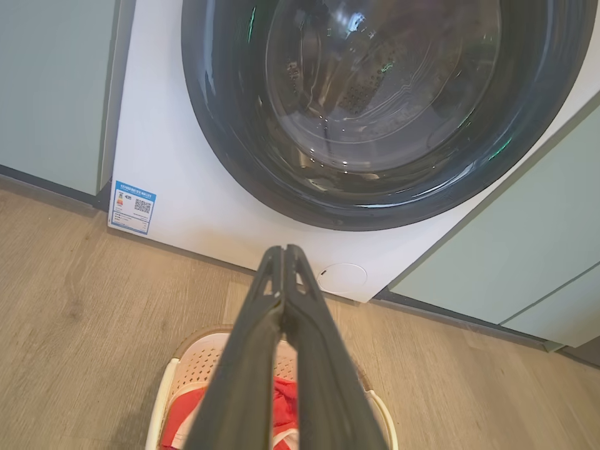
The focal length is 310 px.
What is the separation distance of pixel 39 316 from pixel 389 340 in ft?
2.288

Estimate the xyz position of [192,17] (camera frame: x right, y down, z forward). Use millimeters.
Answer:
(-117, -226, 319)

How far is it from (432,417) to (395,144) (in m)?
0.582

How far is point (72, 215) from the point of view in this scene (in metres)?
0.578

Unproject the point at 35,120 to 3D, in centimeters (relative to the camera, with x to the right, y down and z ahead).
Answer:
(-39.5, -15.6, 43.0)

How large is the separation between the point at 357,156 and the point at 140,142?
0.332m

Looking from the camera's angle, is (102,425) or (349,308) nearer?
(102,425)

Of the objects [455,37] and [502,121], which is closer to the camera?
[455,37]

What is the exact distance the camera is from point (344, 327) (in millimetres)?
715

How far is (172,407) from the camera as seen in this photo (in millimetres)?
424

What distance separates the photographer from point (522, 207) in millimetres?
578

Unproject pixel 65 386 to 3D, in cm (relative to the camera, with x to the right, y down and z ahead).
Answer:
(-32.1, 22.2, 40.3)

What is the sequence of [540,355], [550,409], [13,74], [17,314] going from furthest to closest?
1. [540,355]
2. [550,409]
3. [17,314]
4. [13,74]

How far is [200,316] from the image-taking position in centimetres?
56.3

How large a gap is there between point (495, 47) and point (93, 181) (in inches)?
24.89

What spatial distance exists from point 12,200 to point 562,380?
1.572m

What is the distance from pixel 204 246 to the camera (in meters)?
0.608

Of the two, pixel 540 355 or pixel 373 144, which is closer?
pixel 373 144

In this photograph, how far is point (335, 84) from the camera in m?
0.423

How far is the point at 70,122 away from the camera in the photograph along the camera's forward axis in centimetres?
43.4

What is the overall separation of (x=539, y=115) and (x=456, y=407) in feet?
2.120

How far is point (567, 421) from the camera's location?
861 millimetres

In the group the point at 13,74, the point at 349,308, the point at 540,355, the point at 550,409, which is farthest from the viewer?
the point at 540,355
